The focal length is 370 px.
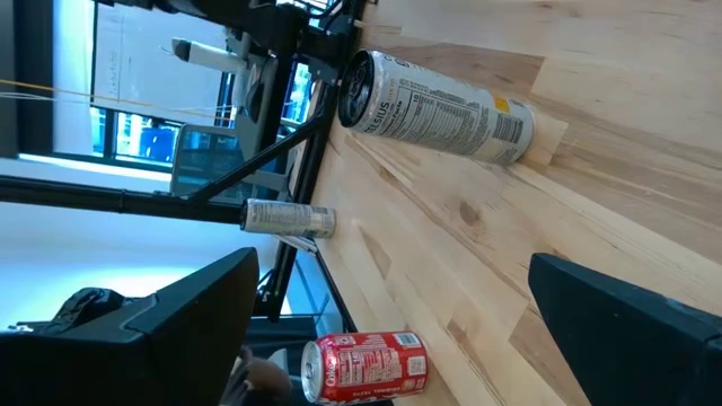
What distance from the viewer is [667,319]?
0.218 ft

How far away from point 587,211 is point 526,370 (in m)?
0.133

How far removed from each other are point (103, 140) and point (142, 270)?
1.097 m

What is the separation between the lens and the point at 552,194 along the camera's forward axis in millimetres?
284

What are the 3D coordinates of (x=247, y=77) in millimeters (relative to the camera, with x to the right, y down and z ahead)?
(-441, -470, 1350)

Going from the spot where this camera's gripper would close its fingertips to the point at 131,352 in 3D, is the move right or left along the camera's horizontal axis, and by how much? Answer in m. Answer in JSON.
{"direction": "left", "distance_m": 0.046}

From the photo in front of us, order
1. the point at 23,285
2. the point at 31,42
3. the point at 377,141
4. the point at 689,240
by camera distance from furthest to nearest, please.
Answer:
the point at 23,285, the point at 31,42, the point at 377,141, the point at 689,240

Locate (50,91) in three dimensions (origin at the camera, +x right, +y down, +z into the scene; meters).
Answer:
(-2.274, -0.804, 2.595)

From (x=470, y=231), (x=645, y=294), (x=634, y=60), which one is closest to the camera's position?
(x=645, y=294)

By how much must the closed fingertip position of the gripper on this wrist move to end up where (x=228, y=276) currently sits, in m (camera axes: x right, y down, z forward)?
(-0.043, -0.001, -0.024)

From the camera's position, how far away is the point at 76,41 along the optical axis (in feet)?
8.121

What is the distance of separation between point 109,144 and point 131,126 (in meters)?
0.236

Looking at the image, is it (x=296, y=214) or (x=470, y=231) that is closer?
(x=470, y=231)

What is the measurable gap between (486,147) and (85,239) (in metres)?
3.553

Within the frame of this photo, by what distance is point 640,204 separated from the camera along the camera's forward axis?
228 mm

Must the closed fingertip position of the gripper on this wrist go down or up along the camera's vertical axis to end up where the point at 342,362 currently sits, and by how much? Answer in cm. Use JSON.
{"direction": "down", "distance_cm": 13.0}

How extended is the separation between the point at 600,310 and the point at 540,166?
9.46 inches

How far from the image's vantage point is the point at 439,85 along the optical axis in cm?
26.0

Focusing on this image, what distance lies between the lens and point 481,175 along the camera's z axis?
355mm

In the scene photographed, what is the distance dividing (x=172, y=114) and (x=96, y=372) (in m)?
3.116

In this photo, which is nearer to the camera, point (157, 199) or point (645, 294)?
point (645, 294)

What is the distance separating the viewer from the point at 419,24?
1.605 ft

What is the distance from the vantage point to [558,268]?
0.094 m

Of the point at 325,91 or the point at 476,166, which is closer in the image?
the point at 476,166

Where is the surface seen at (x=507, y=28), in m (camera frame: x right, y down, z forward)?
(0.134, -0.167, 0.346)

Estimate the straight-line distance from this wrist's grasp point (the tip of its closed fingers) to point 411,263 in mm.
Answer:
339

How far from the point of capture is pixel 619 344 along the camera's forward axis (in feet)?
0.247
